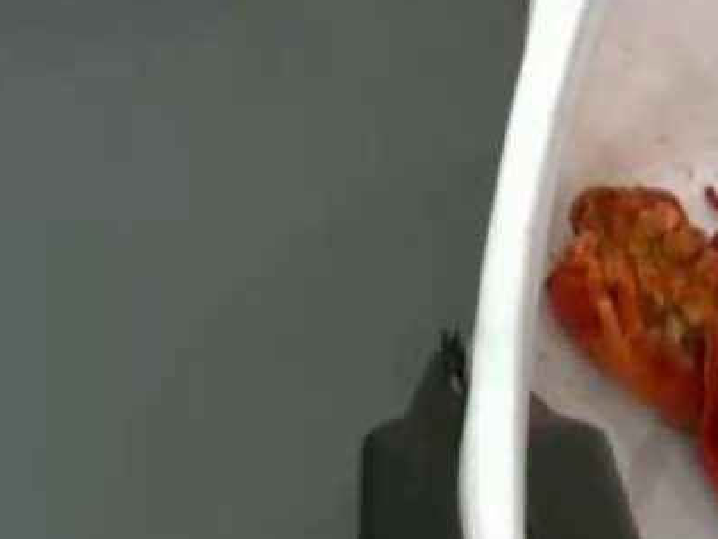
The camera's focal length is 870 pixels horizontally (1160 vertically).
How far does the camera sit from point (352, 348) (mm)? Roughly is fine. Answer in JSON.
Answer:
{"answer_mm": 218}
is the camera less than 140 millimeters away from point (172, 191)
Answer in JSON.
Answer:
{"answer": false}
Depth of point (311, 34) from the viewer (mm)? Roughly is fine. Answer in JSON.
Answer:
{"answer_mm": 256}
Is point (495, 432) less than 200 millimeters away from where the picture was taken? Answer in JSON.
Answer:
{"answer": true}
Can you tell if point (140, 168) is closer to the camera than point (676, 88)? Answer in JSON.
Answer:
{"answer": false}
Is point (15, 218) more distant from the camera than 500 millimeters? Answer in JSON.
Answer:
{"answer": false}
